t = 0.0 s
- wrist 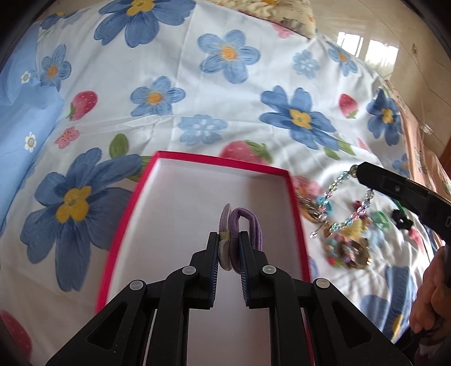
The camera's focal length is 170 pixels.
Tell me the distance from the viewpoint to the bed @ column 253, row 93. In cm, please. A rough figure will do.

44 cm.

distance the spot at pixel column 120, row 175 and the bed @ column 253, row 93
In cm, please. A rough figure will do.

41 cm.

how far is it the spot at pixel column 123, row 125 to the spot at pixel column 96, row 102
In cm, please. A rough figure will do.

16 cm.

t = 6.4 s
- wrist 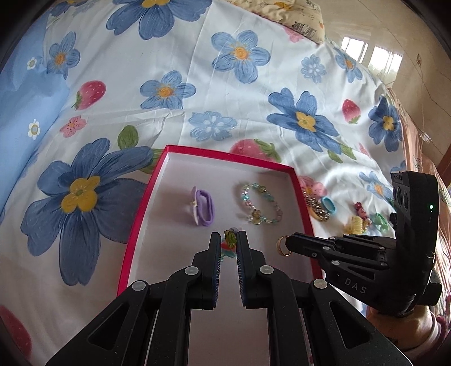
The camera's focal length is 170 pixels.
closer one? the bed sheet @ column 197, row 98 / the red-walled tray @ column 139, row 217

The red-walled tray.

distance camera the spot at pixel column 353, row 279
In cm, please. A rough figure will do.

9 cm.

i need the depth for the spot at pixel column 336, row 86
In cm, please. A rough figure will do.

47 cm.

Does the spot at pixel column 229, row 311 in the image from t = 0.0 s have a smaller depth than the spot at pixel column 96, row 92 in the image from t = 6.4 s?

Yes.

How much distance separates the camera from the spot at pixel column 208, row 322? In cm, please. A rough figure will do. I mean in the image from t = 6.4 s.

14 cm.

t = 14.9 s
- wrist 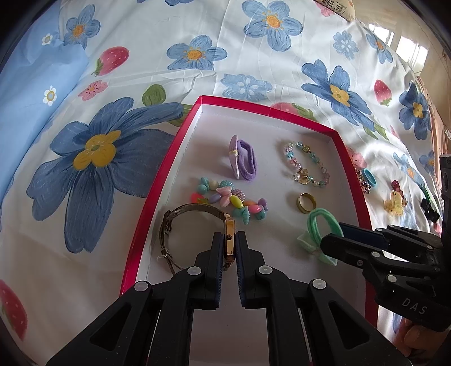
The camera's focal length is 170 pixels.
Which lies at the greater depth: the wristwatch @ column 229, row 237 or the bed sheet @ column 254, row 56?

The bed sheet.

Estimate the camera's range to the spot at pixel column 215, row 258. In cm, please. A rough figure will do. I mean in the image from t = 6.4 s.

9 cm.

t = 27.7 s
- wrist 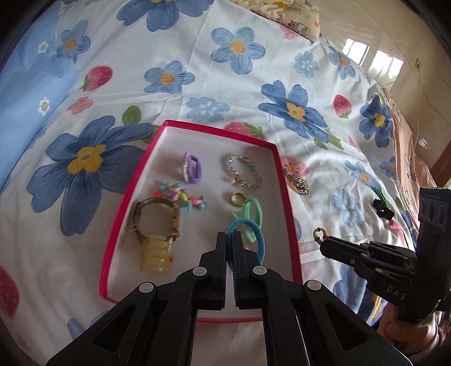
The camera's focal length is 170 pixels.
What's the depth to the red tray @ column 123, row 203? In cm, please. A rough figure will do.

17 cm.

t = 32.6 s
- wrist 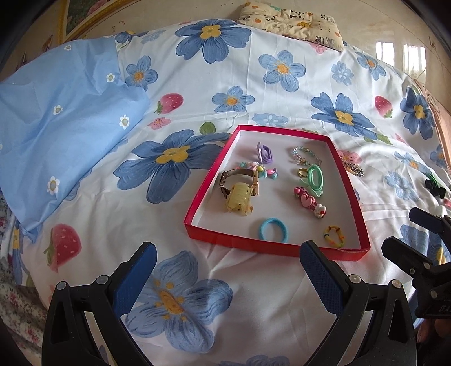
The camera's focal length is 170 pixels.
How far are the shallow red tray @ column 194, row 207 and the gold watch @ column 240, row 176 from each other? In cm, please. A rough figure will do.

10 cm.

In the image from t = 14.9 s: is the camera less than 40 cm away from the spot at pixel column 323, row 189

Yes.

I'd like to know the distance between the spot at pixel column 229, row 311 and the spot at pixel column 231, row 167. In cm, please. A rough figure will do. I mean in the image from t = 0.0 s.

20 cm.

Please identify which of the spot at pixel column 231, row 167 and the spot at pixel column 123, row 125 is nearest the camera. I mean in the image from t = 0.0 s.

The spot at pixel column 231, row 167.

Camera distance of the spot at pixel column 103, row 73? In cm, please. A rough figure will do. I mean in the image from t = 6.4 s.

30 cm.

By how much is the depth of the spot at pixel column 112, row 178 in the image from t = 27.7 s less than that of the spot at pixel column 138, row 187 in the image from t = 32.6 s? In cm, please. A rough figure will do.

10 cm.

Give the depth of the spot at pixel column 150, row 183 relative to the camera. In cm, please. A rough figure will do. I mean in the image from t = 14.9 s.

16 cm.

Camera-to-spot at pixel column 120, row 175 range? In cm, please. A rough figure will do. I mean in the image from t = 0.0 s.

24 cm.

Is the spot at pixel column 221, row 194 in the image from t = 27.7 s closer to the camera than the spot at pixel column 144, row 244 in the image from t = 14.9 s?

No.

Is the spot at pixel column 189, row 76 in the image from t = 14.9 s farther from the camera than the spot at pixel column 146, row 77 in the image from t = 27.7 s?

No.

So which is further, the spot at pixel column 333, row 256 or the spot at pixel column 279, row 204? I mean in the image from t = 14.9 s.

The spot at pixel column 279, row 204.

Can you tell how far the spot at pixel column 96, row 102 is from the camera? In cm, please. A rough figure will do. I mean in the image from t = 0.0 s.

33 cm.

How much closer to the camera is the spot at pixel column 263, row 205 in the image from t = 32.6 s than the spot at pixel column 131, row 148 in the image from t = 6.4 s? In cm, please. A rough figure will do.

6 cm.

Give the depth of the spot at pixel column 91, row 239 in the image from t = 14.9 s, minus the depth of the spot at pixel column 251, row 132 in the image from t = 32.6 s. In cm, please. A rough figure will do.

-25 cm.

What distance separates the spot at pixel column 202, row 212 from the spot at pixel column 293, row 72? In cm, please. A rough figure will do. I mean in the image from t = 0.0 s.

52 cm.

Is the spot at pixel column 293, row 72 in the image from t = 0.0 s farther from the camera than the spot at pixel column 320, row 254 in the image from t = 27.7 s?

Yes.

